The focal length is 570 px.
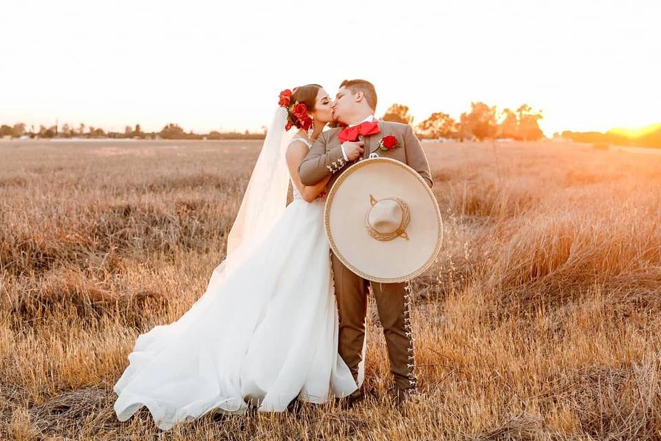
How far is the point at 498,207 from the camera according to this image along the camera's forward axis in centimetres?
969

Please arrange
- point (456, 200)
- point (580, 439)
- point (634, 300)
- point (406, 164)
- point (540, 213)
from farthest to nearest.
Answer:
1. point (456, 200)
2. point (540, 213)
3. point (634, 300)
4. point (406, 164)
5. point (580, 439)

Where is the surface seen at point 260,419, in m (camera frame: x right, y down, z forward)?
(-0.43, 1.21, 3.47)

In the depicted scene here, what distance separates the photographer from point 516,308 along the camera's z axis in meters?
5.23

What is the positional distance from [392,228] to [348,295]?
607 mm

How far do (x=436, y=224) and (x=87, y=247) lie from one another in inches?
219

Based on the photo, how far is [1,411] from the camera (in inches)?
144

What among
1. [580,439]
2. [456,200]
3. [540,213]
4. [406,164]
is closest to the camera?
[580,439]

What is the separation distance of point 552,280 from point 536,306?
502 millimetres

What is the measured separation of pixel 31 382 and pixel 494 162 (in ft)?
64.7

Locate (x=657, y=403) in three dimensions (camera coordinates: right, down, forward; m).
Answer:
(1.78, 0.99, 3.08)

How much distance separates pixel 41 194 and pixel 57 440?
27.4 feet

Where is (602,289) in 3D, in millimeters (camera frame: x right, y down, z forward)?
(2550, 650, 5328)

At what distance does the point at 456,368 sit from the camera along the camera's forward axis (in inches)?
162

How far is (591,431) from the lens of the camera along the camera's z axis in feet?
10.2

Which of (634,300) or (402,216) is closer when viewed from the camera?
(402,216)

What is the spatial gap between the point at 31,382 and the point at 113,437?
3.33ft

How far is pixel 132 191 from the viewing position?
41.0 feet

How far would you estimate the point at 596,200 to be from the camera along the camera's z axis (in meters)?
8.80

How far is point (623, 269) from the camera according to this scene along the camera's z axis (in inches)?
221

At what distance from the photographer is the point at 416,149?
3498 millimetres

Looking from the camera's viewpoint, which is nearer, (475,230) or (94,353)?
(94,353)

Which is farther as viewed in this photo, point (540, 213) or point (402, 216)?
point (540, 213)
